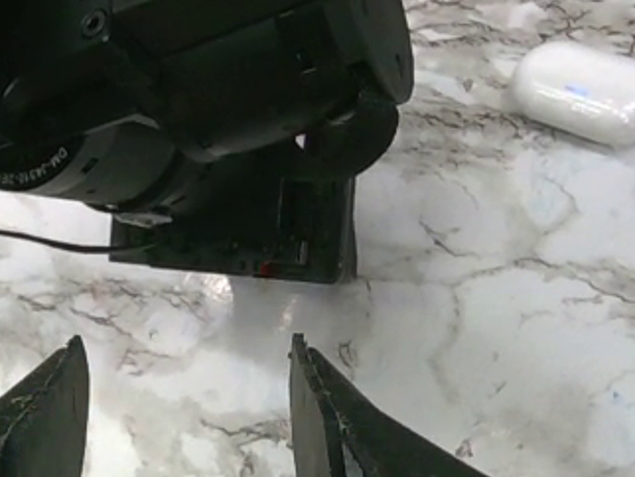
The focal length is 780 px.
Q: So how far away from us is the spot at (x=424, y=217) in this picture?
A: It's about 387 mm away.
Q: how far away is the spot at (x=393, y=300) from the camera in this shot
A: Close to 375 mm.
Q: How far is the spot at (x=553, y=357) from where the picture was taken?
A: Approximately 342 mm.
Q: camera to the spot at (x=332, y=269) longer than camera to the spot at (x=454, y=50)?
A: No.
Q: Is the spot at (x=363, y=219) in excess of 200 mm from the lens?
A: Yes.
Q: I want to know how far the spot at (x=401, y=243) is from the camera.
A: Somewhere near 385 mm.
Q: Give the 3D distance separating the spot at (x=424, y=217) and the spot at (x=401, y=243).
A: Approximately 17 mm.
